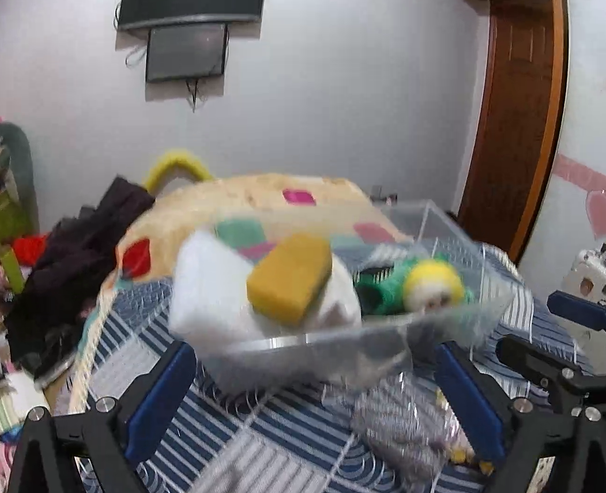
Question: What's the range from the camera to the surface at (450,315)?
Answer: Roughly 0.6 ft.

Question: What's the range from the camera to the surface at (327,419)?
Answer: Roughly 0.6 ft.

Question: What's the range from the camera to the surface at (331,47)?
Answer: Roughly 4.5 ft.

